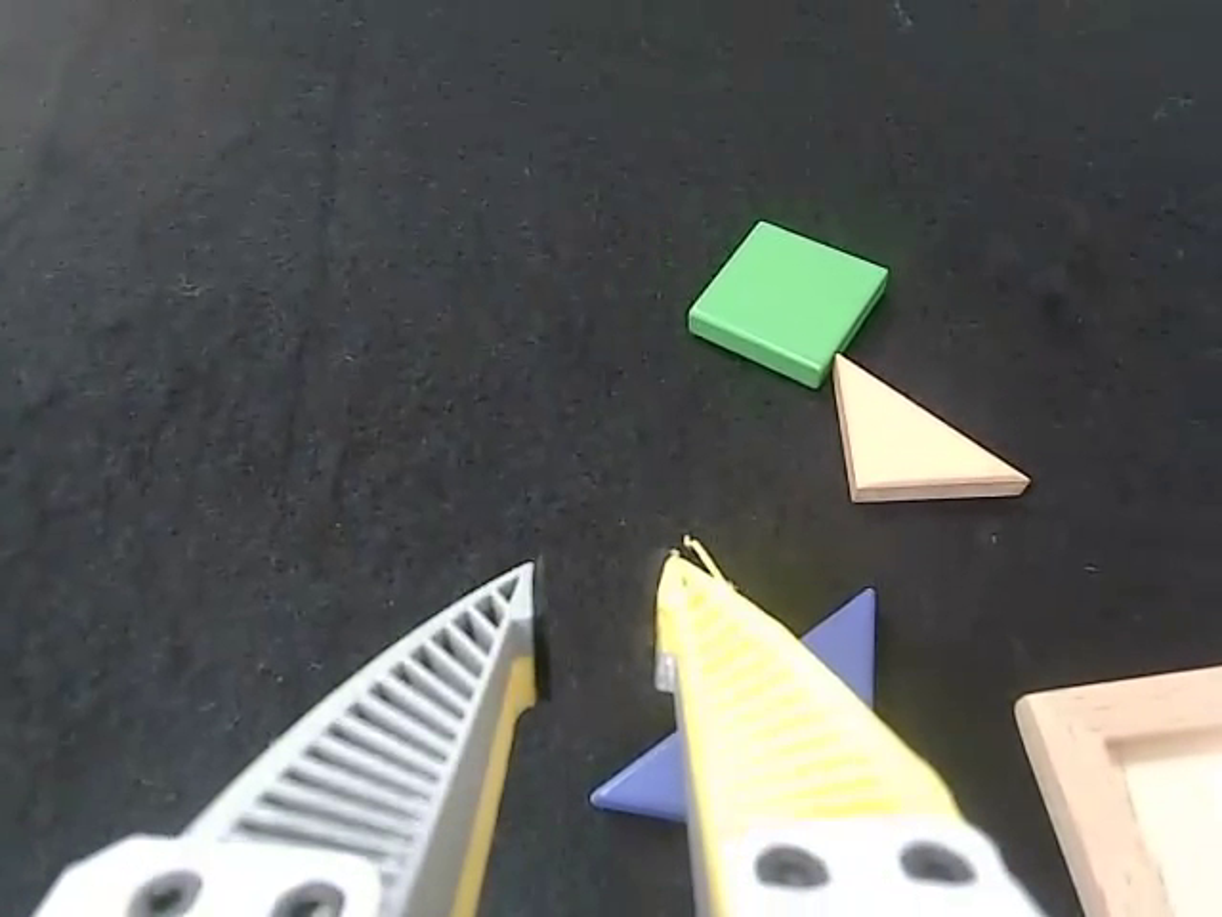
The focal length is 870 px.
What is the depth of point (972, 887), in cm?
7.4
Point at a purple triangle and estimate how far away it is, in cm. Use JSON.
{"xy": [652, 791], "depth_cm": 15.4}
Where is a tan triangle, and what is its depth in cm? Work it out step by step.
Position in the image: (905, 453)
Edges: (879, 501), (934, 417)
Size in pixels = sqrt((934 - 879)^2 + (501 - 417)^2) = 100 px
Actual size ≈ 2.2 cm
Depth = focal length * actual size / size in pixels = 870 * 2.2 / 100 = 19.1 cm
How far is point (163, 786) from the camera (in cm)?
17.0
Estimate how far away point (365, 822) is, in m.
0.079
